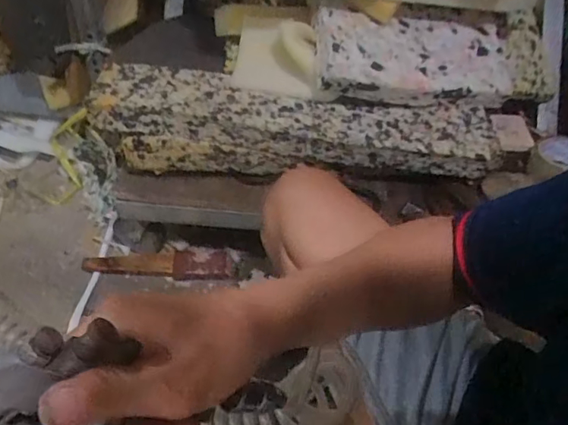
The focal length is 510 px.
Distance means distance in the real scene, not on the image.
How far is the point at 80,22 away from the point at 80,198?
0.363 meters

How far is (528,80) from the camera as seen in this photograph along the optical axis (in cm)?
98.4

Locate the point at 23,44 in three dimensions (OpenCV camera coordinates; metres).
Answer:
(-0.530, -0.342, 1.039)

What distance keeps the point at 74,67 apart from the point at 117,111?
1.153 feet

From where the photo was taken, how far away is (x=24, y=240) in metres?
1.007

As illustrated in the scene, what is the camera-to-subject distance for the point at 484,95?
87.4cm

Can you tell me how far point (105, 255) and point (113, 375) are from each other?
832 millimetres

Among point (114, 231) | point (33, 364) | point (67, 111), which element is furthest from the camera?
point (67, 111)

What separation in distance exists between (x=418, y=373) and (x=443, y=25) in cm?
64.5

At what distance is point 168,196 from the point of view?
853mm

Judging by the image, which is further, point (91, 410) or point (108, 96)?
point (108, 96)

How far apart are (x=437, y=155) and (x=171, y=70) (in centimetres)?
46.6

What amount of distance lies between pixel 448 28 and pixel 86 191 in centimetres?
80.9

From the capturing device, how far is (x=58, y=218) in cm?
107.5

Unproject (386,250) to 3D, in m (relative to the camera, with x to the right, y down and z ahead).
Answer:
(0.074, 0.027, 0.367)

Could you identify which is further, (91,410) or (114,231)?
(114,231)

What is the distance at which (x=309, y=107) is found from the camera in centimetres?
86.2

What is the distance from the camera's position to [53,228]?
1.057 metres

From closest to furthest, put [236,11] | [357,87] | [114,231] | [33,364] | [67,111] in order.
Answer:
[33,364] → [357,87] → [236,11] → [114,231] → [67,111]

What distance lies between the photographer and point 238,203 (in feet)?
2.860

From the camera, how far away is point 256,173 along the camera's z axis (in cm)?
89.3

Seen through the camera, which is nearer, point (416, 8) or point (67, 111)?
point (416, 8)

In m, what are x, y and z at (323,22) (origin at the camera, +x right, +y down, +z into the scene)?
(0.066, -0.317, 0.852)
